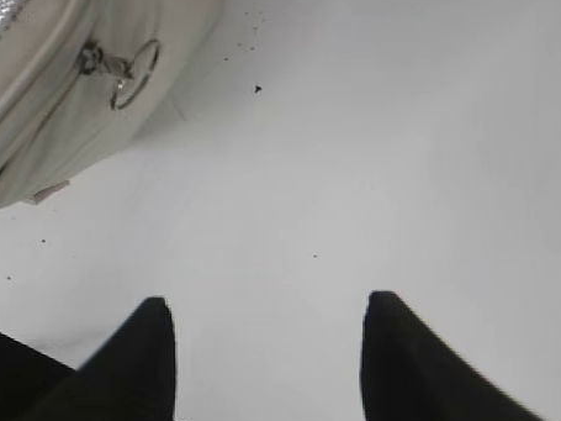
What's the camera's distance to the bag at (163, 6)? [cm] 24.3
Which object lies further away from the lens, point (176, 410) or point (173, 122)? point (176, 410)
How far into the scene is point (218, 5), counting from the camera? [cm] 29.1
